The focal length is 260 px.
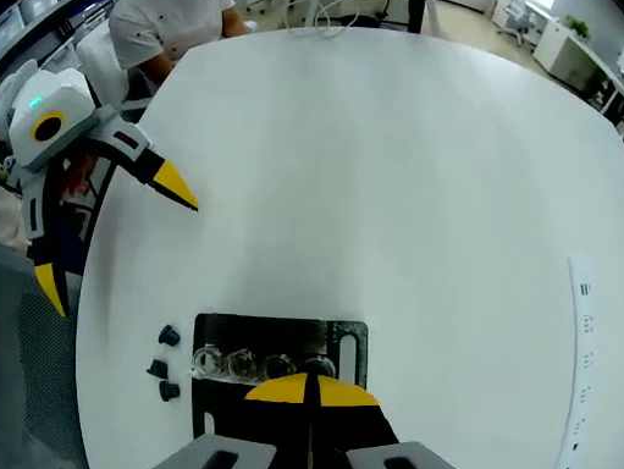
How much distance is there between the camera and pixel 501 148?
0.810ft

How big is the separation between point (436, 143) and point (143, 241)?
32.9 centimetres

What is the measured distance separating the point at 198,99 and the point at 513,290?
0.444m

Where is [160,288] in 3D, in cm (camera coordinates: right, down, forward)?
(-14.1, 4.8, 20.8)

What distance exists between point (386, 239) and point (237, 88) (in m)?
0.284

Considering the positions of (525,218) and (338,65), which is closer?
(525,218)

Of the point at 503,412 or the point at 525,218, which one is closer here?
the point at 503,412

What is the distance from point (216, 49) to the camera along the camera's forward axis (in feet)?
1.249

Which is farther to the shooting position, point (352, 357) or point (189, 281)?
point (189, 281)

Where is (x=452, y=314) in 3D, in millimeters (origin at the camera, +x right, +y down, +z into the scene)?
(115, 63, 182)

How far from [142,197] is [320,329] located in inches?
9.76

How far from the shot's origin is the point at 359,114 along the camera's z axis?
27.1cm

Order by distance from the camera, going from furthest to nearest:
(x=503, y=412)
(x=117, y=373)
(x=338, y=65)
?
1. (x=338, y=65)
2. (x=117, y=373)
3. (x=503, y=412)

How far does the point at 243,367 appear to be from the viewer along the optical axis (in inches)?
5.34

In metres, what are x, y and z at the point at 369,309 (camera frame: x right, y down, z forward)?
(0.044, 0.057, 0.190)

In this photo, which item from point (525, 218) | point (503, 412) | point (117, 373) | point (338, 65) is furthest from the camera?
point (338, 65)

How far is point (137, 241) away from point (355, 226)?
222mm

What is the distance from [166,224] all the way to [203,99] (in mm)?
197

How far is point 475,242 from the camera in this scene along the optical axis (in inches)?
8.03

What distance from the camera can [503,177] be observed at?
23.0cm

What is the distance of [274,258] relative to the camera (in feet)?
0.695

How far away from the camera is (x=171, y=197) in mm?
192

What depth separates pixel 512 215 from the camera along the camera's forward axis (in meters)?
0.212
